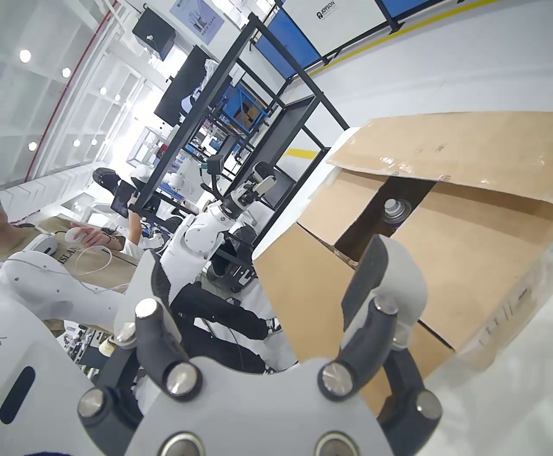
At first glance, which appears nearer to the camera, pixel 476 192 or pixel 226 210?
pixel 476 192

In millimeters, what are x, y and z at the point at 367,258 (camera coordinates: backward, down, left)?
(-92, 13, -42)

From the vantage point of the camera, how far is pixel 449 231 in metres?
0.198

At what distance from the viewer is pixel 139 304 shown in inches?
3.10

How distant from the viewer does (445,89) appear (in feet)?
4.072

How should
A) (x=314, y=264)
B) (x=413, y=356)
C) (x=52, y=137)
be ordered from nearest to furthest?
(x=413, y=356)
(x=314, y=264)
(x=52, y=137)

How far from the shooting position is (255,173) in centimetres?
52.8

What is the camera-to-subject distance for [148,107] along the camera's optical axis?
4.267 metres

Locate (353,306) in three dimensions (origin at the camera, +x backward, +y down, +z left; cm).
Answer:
(-8.5, 3.2, -3.3)

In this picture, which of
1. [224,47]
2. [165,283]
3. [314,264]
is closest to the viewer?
[165,283]

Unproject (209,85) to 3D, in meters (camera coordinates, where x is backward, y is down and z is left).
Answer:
(-0.676, -0.488, 0.217)

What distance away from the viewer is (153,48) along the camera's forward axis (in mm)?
2695

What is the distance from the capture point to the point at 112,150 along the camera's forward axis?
4464 mm

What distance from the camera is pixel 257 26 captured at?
1.992 feet

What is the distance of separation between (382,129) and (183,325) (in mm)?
1019

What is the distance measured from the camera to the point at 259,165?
20.92 inches

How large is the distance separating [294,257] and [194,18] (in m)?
3.737

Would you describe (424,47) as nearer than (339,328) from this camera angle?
No

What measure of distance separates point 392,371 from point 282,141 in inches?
33.02

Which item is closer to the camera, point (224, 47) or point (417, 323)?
point (417, 323)

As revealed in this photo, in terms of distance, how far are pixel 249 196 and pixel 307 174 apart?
2.911 ft

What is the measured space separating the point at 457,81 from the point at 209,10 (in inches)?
121.53

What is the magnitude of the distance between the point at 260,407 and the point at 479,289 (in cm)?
20.3
